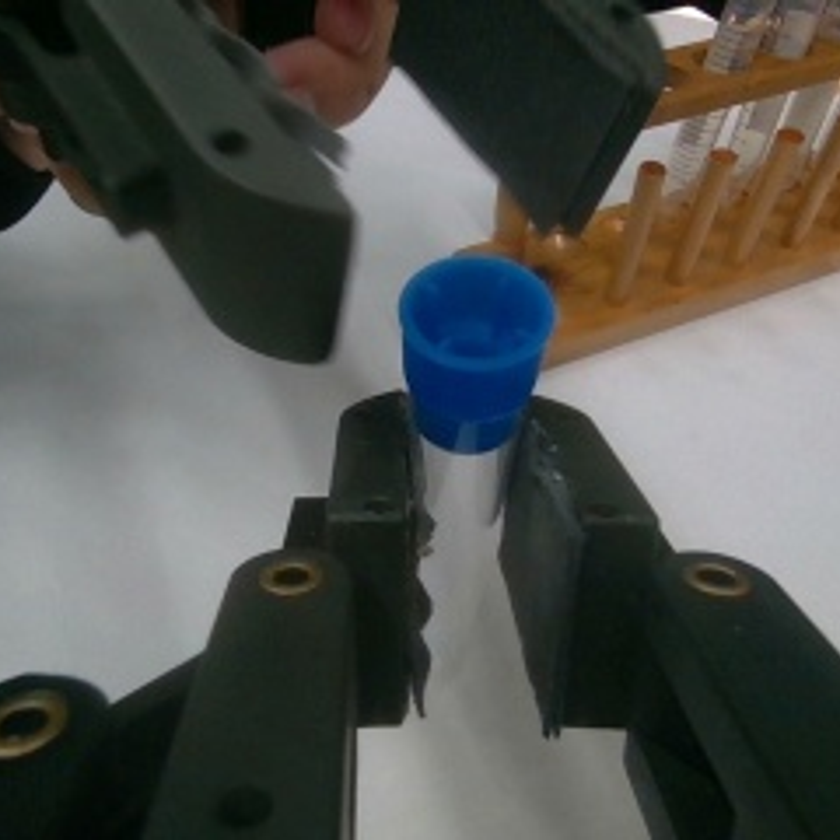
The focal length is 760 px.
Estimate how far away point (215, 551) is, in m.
0.251
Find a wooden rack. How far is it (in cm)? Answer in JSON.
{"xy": [670, 260], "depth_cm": 30.6}
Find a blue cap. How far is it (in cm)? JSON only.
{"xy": [474, 302], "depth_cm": 7.5}
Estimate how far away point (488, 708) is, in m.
0.216
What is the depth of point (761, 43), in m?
0.296
